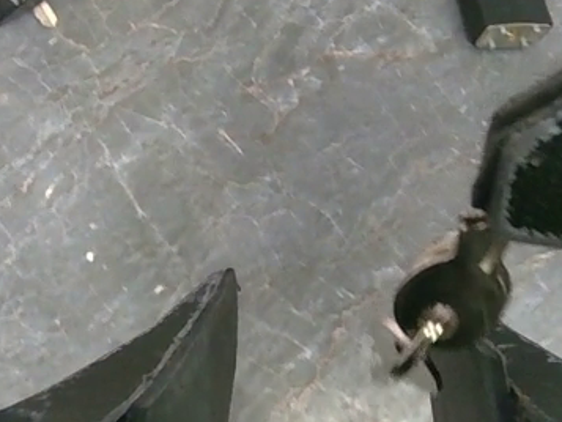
Q1. Distance of the spot at (142, 287) from the lens? Measure in inches.
A1. 9.5 inches

Q2. Distance from the spot at (192, 14) to the spot at (194, 192)? Measure in inches.
A2. 2.9 inches

Q3. Which is farther from the spot the photo was taken from, the spot at (537, 211) or the spot at (238, 381)?
A3. the spot at (238, 381)

Q4. What's the range from the camera to the spot at (192, 14)? Measure in inches.
A4. 10.7 inches

Q5. Tell me the distance from the viewpoint to the spot at (194, 192). Measure in inches.
A5. 10.0 inches

Q6. what is distance of the spot at (383, 392) to the camera
Measure in inches.
A6. 9.6 inches

